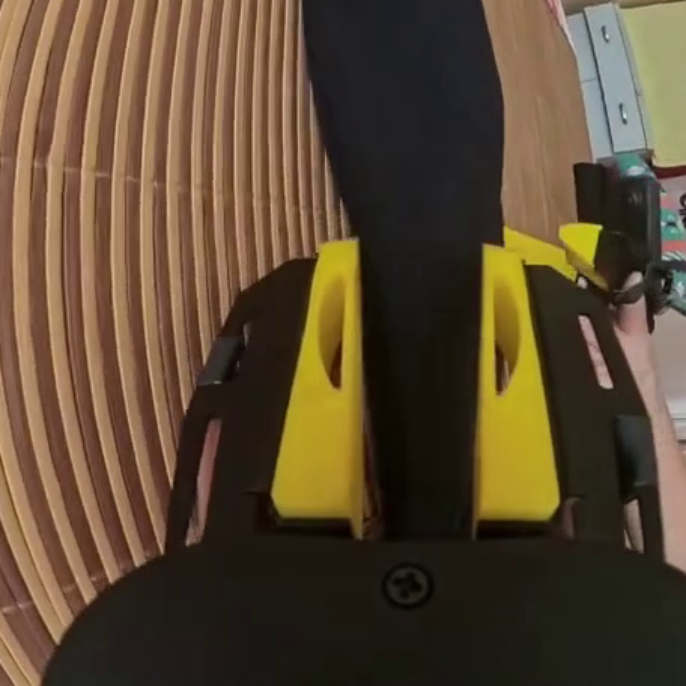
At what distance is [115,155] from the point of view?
0.12m

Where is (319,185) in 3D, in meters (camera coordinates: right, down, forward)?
(-0.012, -0.071, 0.186)

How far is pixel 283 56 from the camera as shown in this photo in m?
0.16

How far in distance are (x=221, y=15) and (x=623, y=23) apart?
2632 millimetres

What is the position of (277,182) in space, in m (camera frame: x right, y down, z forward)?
(-0.029, -0.065, 0.167)

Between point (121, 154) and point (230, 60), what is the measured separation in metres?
0.06

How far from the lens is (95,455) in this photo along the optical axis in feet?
0.38

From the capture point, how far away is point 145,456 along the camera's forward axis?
0.419 feet

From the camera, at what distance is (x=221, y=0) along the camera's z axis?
134mm

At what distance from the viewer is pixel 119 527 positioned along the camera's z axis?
11.9 centimetres

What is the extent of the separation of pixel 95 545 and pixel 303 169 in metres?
0.16

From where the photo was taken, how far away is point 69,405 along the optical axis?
110mm

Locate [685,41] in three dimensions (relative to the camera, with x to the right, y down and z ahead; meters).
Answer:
(1.842, -1.602, 1.399)

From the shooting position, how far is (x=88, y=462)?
0.11 meters

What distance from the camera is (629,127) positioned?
167.3 cm
